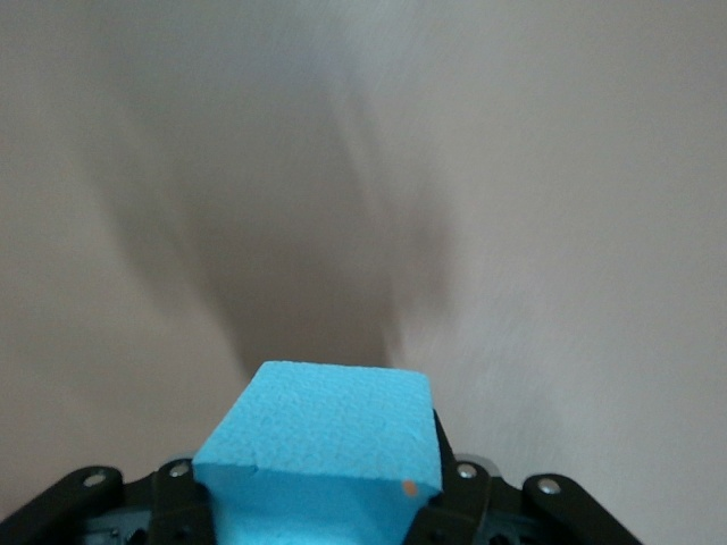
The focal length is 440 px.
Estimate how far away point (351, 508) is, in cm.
9.9
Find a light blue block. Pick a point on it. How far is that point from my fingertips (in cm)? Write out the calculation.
Where the fingertips would meet: pixel (339, 443), depth ≈ 16.4 cm
Light blue block: pixel (309, 460), depth ≈ 10.1 cm
Forward = object depth - fingertip depth = 10.1 - 16.4 = -6.3 cm
Right of the fingertips ≈ -0.3 cm
Down from the fingertips ≈ -2.0 cm
Distance = √(forward² + right² + down²) = √((-6.3)² + (-0.3)² + (-2.0)²) = 6.6 cm
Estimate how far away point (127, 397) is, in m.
0.210
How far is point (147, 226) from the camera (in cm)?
19.0
